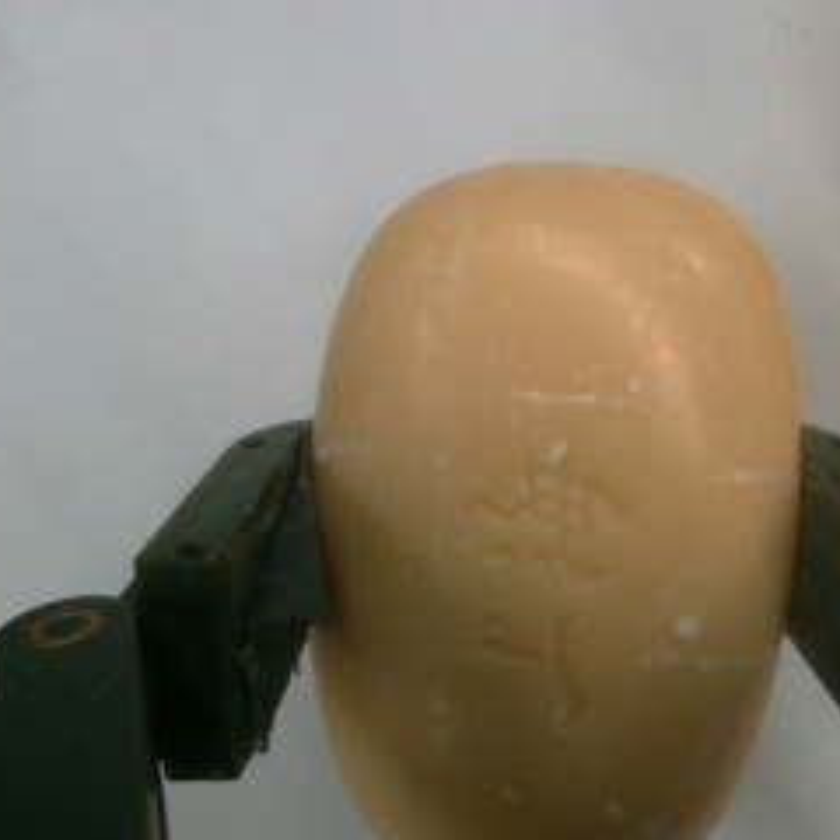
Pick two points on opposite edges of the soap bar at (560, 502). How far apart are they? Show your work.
Real size: about 5.2 cm
Opposite edges: (320, 502), (796, 502)
Size in pixels = 796 - 320 = 476 px
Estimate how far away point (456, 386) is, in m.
0.076
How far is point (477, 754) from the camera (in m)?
0.080
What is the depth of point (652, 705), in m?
0.078
